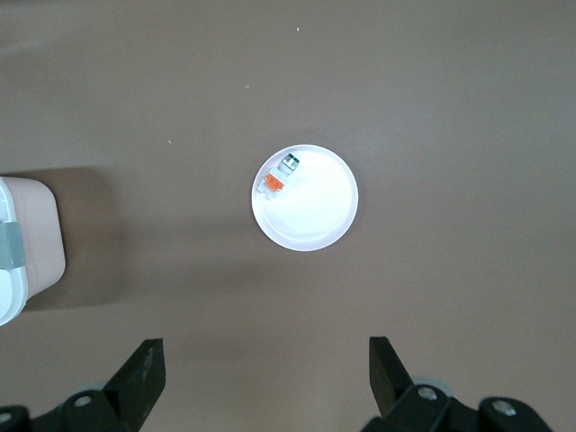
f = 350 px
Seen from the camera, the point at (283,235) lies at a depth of 62.2 centimetres.
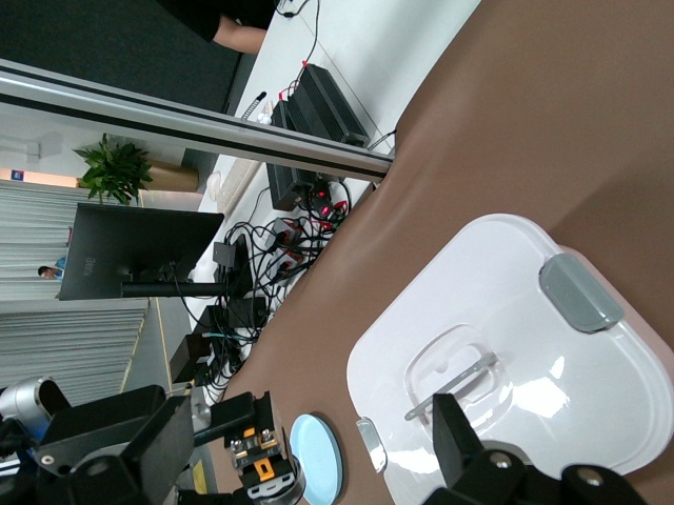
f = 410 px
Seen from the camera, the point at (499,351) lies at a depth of 37.4 centimetres.
